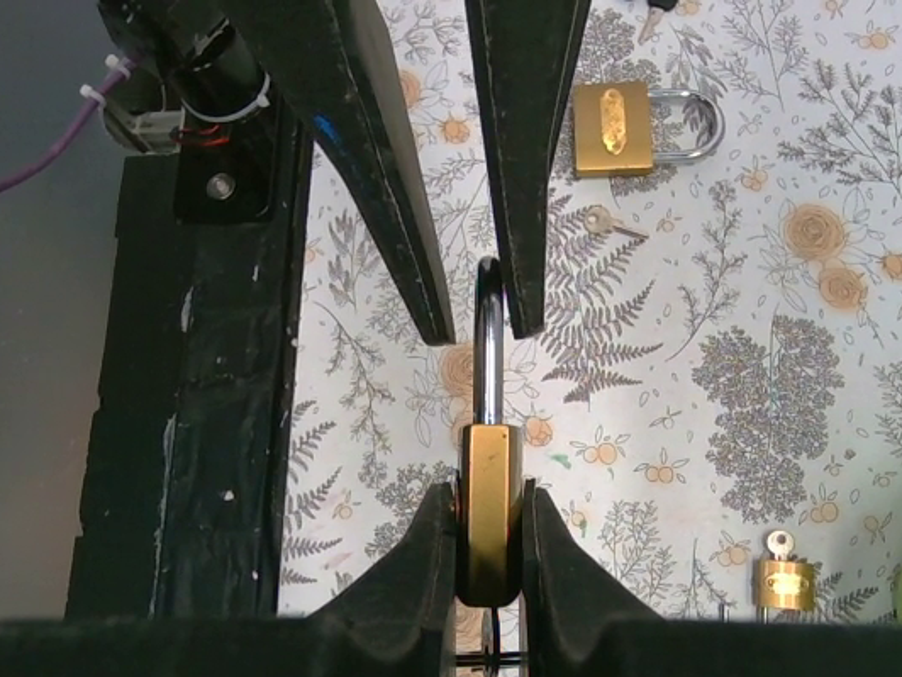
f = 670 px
In the real world, the longest dimension of the small padlock at <611, 114> is about 10 centimeters.
Seen from the camera, the key at <599, 221> lies at a depth of 44 centimeters.
